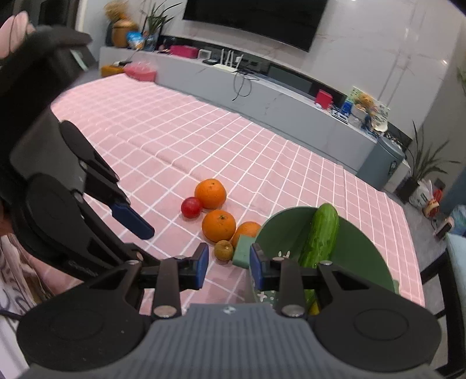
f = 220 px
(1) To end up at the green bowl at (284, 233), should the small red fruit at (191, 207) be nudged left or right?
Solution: Right.
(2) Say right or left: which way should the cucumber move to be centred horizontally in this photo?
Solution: Left.
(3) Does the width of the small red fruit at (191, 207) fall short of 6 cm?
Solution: Yes.
